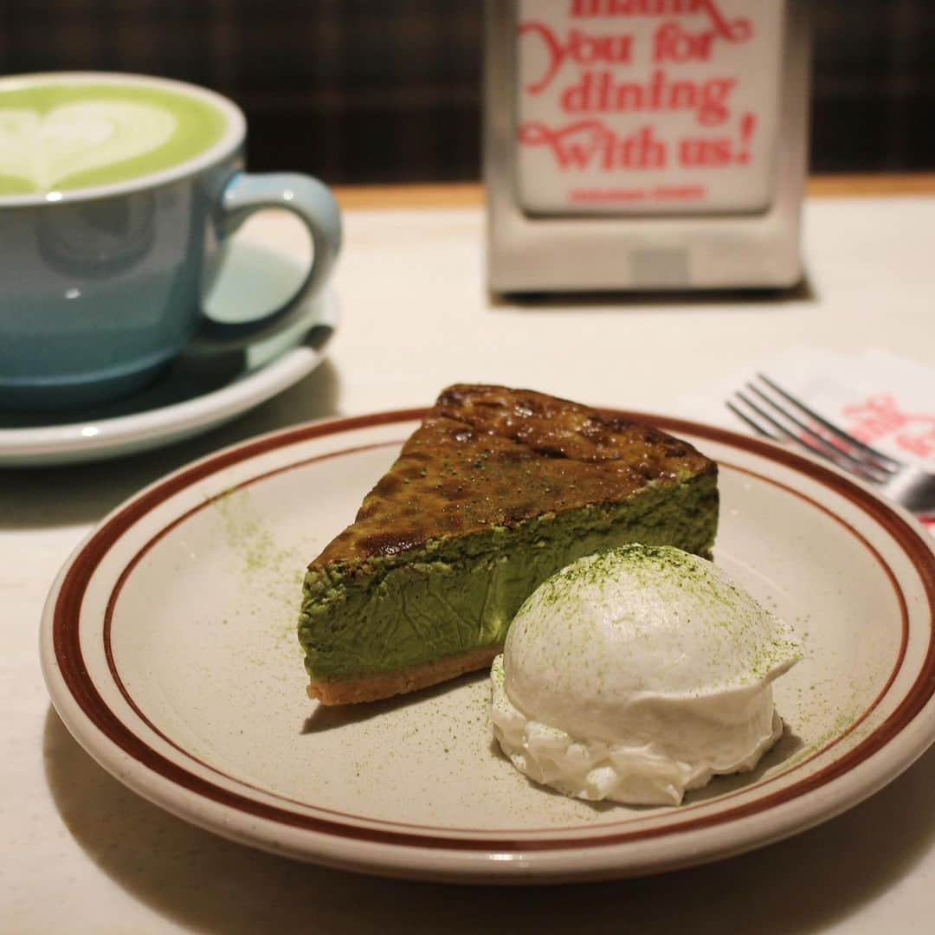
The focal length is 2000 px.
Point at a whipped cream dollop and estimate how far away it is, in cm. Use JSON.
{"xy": [640, 677], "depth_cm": 39.3}
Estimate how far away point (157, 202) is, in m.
0.50
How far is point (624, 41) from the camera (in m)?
0.61
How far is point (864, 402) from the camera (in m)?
0.54
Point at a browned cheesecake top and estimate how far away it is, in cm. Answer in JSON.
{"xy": [506, 468], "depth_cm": 45.9}
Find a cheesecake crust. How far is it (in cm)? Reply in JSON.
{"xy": [401, 679], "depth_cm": 43.9}
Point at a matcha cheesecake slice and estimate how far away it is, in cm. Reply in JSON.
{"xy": [486, 534], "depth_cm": 44.0}
